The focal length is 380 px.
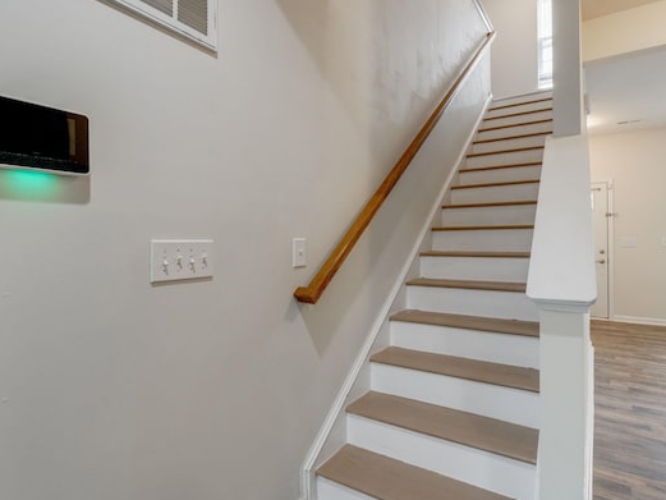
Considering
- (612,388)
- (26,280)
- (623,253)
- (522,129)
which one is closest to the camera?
(26,280)

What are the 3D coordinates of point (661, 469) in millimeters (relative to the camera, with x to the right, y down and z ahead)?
(1781, 1190, 1964)

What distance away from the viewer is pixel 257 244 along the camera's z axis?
4.55 ft

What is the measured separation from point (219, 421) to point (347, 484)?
646mm

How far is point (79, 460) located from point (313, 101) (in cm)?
145

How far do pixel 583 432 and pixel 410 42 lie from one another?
2.43m

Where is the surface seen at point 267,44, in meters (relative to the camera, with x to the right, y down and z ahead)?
(-0.24, -0.76, 1.41)

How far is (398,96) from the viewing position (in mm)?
2350

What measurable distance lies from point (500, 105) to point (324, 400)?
423 centimetres

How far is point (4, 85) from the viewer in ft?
2.66

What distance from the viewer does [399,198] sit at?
2.37 m

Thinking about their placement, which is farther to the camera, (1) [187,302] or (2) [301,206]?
(2) [301,206]

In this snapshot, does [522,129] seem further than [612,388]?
Yes

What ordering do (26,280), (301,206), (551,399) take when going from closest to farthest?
1. (26,280)
2. (551,399)
3. (301,206)

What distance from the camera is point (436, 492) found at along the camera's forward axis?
4.78ft

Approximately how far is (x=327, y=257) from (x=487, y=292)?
102 cm

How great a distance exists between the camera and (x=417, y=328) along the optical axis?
215 cm

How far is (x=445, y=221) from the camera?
2958 millimetres

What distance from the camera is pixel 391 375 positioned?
6.46 feet

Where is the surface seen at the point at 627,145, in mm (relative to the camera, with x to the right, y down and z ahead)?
(4242, -1510, 5247)

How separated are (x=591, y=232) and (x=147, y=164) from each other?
1.34m

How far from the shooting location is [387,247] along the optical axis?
2254 mm

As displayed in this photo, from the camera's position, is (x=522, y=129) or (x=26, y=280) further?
(x=522, y=129)
